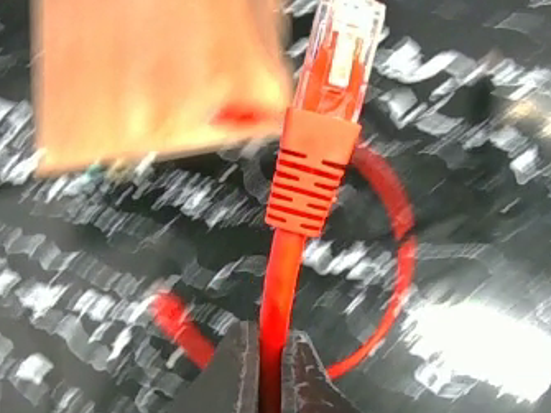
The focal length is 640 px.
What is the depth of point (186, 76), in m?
0.541
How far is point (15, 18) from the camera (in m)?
0.599
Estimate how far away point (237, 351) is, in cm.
12.5
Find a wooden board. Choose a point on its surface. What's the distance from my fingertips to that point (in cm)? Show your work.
Where the fingertips would meet: pixel (273, 346), depth ≈ 14.9 cm
Wooden board: pixel (150, 51), depth ≈ 55.2 cm
Ahead = object depth - fingertip depth = 55.2 - 14.9 = 40.3 cm
Right of the fingertips ≈ -11.2 cm
Down from the fingertips ≈ -20.1 cm
Straight-line distance = √(ahead² + right² + down²) = √(40.3² + (-11.2)² + (-20.1)²) = 46.4 cm
